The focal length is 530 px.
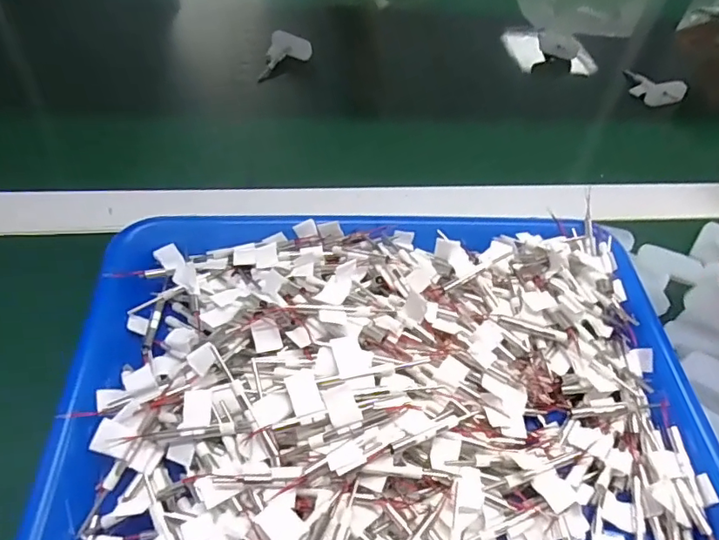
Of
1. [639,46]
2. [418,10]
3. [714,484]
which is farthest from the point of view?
[418,10]

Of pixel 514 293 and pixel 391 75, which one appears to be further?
pixel 391 75

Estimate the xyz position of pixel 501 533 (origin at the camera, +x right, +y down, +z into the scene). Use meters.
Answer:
(0.068, 0.125, 0.251)

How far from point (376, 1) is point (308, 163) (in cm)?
32.3

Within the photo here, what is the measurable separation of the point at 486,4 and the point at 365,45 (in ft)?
0.785

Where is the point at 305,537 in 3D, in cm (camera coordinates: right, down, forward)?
(-2.3, 11.3, 22.4)

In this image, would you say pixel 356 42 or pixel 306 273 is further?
pixel 356 42

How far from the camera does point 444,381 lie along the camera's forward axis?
0.889 ft

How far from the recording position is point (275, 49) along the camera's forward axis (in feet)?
1.687

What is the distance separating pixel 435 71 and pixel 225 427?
3.055 feet

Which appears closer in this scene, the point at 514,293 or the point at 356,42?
the point at 514,293

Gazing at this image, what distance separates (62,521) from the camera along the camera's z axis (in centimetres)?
24.2

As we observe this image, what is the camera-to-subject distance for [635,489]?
270 millimetres

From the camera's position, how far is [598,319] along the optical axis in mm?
322

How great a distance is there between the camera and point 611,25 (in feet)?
2.472

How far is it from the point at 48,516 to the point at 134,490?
3.6cm

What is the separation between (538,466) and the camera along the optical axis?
0.819 ft

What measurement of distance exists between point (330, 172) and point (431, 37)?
1.044ft

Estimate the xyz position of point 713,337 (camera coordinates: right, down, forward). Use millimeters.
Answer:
(216, 41, 323)

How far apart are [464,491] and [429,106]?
93.8 centimetres

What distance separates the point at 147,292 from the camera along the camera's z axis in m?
0.327

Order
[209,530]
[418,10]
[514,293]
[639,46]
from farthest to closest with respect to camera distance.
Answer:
[418,10] > [639,46] > [514,293] > [209,530]

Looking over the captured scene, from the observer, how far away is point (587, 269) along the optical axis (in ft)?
1.095
